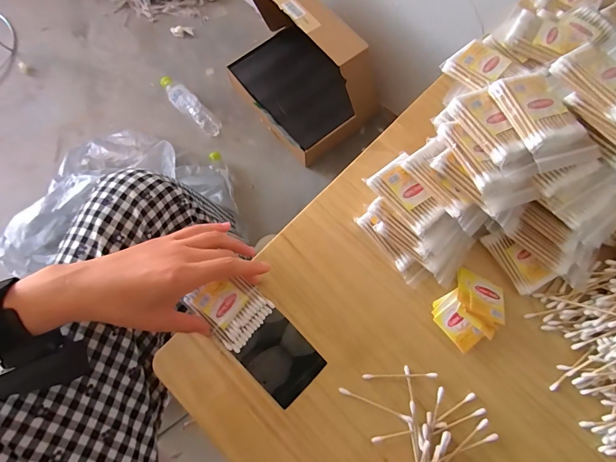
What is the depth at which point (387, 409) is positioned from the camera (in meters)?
0.337

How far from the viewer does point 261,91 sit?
3.186ft

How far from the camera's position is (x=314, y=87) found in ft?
3.097

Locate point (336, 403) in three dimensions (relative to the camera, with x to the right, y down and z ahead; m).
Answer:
(0.027, 0.169, 0.340)

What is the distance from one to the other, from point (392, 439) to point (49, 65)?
1363 mm

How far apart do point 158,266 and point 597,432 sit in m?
0.441

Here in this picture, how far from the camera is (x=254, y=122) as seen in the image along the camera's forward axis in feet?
3.387

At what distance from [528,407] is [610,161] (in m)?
0.244

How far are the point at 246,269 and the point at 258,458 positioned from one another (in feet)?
0.617

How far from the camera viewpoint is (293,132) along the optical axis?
918mm

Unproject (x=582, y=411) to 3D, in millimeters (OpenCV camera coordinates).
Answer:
(271, 178, 343)

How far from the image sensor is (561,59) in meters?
0.293

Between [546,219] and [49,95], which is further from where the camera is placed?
[49,95]

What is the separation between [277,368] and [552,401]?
0.907ft

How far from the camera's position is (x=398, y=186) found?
335 mm

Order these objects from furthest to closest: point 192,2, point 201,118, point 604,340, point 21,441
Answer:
point 192,2 > point 201,118 > point 604,340 > point 21,441

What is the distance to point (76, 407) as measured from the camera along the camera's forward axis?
1.047ft

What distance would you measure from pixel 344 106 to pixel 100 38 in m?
0.836

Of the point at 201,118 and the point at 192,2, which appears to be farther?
the point at 192,2

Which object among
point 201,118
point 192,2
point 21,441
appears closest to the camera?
point 21,441

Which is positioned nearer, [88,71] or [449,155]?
[449,155]

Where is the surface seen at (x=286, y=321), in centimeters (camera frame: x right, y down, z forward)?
(-2.2, 9.4, 36.2)

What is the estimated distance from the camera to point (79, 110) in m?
1.061
